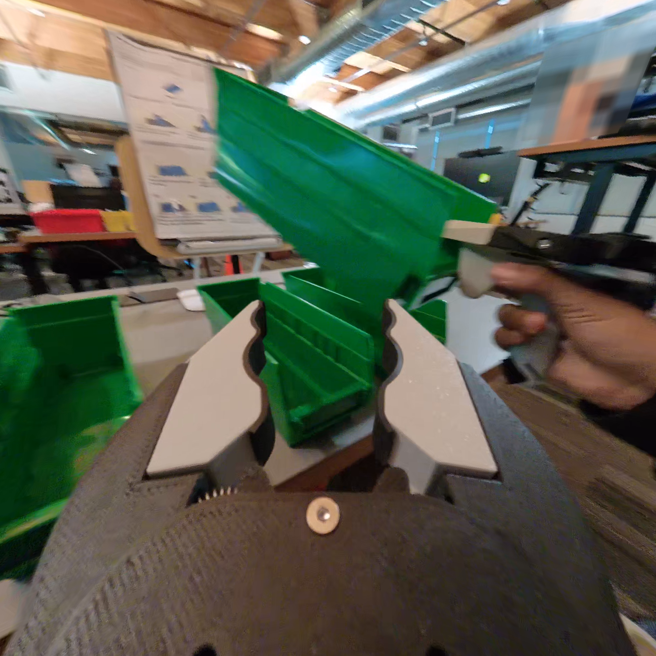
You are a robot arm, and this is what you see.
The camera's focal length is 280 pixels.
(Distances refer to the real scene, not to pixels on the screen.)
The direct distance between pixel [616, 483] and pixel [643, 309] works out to 1.37 m.
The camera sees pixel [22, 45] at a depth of 4.06 m.
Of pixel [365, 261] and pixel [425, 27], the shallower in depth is pixel [365, 261].
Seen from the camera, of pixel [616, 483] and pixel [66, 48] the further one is pixel [66, 48].
